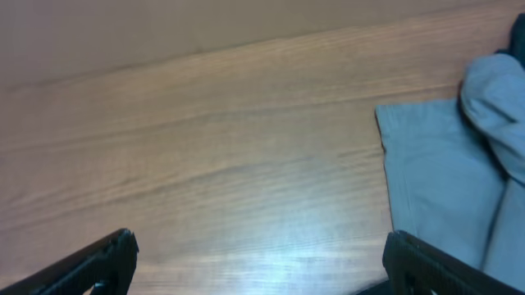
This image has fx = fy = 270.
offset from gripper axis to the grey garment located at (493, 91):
0.27 meters to the right and 0.00 meters up
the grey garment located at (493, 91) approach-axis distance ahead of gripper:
0.23 meters
